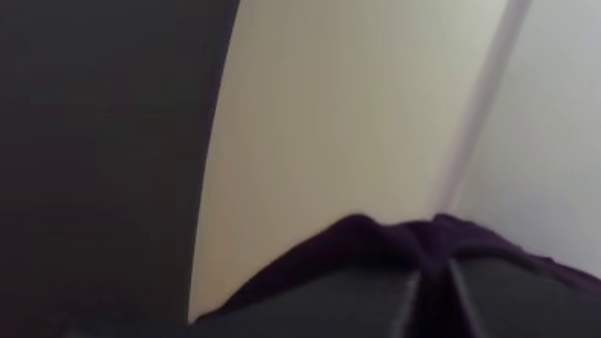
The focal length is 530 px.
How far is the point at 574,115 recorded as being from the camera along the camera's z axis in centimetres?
51.8

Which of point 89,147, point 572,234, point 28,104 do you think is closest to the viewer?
point 572,234

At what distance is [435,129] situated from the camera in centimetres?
66.3

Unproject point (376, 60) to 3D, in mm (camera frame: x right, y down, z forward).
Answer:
(106, -153, 727)

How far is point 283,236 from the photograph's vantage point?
0.971m

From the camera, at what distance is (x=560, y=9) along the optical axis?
1.676 feet

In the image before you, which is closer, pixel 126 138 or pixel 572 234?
pixel 572 234

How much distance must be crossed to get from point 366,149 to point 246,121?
1.069 ft

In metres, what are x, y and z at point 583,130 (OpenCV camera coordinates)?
(0.304, -0.038, 0.512)

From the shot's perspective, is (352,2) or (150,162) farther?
(150,162)

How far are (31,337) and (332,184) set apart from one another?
2.925 ft

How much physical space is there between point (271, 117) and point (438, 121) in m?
0.371

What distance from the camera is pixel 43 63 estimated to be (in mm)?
856

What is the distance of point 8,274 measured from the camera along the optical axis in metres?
1.026

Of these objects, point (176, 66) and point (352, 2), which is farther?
point (176, 66)

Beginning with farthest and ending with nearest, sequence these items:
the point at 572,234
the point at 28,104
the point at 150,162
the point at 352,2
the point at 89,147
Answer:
the point at 150,162 > the point at 89,147 > the point at 28,104 > the point at 352,2 > the point at 572,234

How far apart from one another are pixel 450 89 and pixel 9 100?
755mm

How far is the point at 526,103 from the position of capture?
0.562 meters

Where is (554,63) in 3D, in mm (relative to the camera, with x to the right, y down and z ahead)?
(279, -116, 527)

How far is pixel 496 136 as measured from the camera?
601mm

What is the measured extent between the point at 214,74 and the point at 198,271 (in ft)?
1.675

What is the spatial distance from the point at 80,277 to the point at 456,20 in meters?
0.987

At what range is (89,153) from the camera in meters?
0.997
